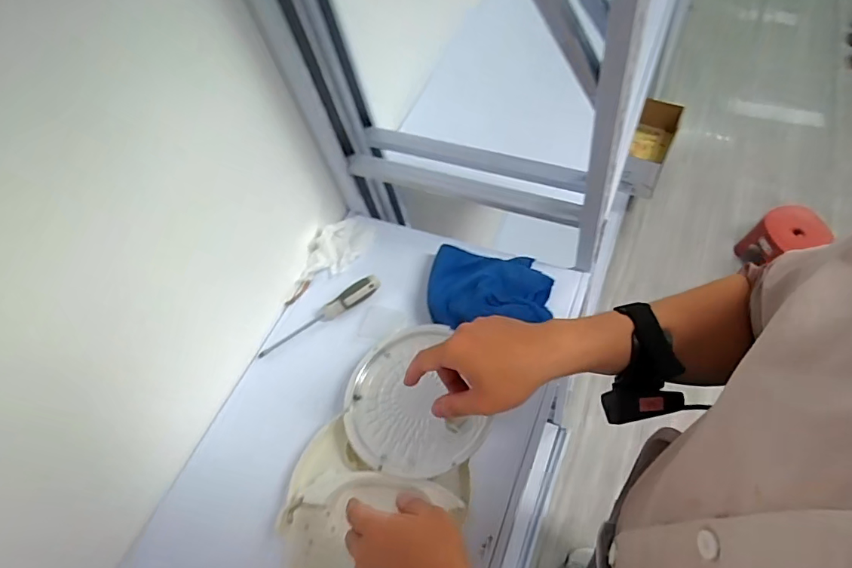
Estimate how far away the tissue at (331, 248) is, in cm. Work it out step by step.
Opposite edges: (298, 279), (368, 221)
Real span across the view ~ 13.9 cm
Apparent span = sqrt((368 - 298)**2 + (279 - 221)**2) = 91 px
Focal length ~ 490 px
Distance = focal length * real span / apparent span = 490 * 13.9 / 91 = 74.8 cm
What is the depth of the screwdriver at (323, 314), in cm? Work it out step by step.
Opposite edges: (259, 358), (377, 279)
Real span across the view ~ 20.0 cm
Apparent span = sqrt((377 - 259)**2 + (358 - 279)**2) = 142 px
Distance = focal length * real span / apparent span = 490 * 20.0 / 142 = 69.0 cm
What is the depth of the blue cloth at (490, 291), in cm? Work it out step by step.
Opposite edges: (426, 294), (552, 314)
Real span across the view ~ 17.5 cm
Apparent span = sqrt((552 - 426)**2 + (314 - 294)**2) = 128 px
Distance = focal length * real span / apparent span = 490 * 17.5 / 128 = 67.0 cm
